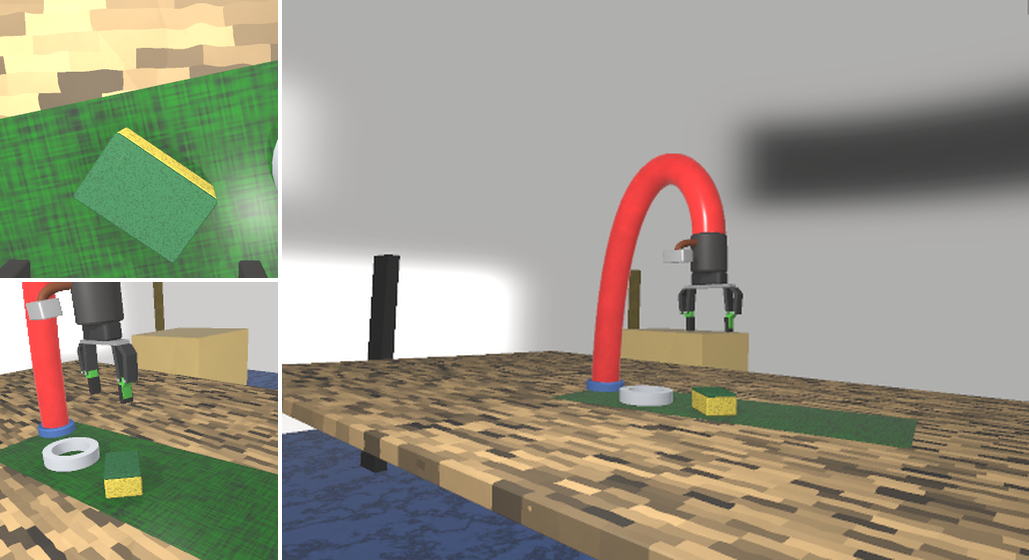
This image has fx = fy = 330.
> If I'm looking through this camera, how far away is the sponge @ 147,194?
0.246m.
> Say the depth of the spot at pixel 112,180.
0.248m.
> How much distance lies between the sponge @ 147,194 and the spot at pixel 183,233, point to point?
0.039m.
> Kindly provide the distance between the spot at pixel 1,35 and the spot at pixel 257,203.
0.253m.
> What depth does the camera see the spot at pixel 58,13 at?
0.277m.
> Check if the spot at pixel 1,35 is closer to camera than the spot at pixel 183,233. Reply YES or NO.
NO.
